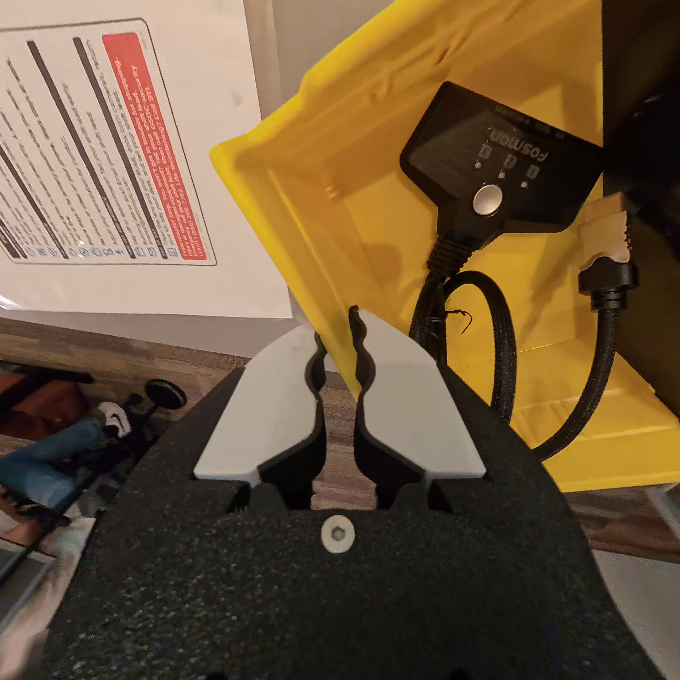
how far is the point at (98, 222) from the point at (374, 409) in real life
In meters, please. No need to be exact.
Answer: 0.25
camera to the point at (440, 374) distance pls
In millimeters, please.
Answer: 91
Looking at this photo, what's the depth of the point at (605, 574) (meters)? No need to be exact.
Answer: 2.18
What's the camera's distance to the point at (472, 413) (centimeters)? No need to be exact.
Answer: 8
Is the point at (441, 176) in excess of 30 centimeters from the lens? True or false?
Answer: false
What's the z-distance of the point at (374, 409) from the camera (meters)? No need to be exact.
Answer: 0.08
